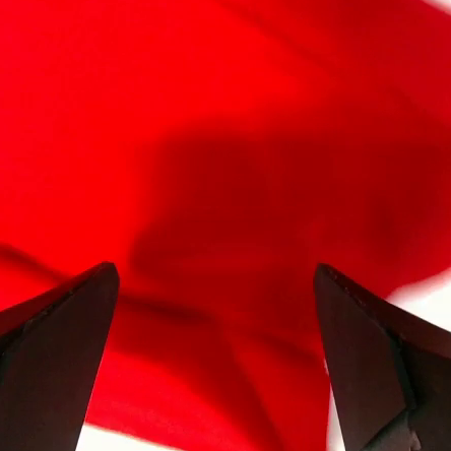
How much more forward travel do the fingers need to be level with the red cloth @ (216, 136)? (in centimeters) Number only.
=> 3.0
